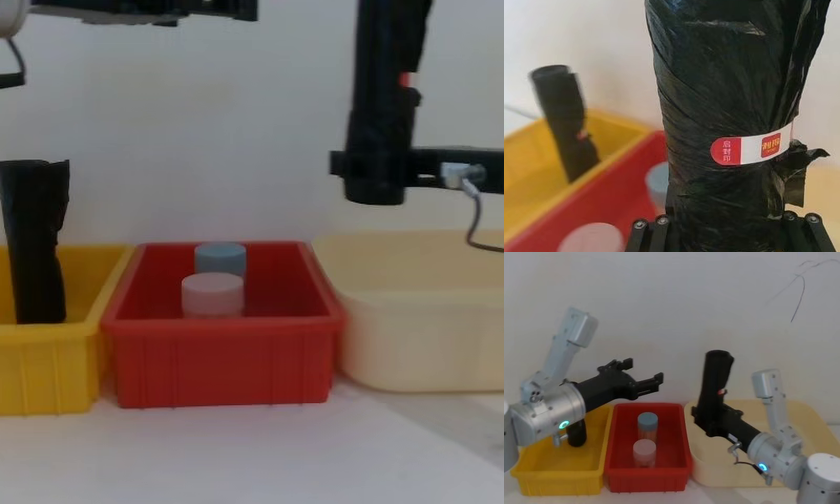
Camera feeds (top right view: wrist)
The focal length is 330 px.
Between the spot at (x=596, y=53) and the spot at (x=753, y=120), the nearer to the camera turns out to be the spot at (x=753, y=120).
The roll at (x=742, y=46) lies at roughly 79 mm from the camera.
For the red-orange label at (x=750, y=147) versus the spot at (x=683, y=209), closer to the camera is the red-orange label at (x=750, y=147).
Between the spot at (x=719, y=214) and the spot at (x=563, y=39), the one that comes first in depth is the spot at (x=719, y=214).
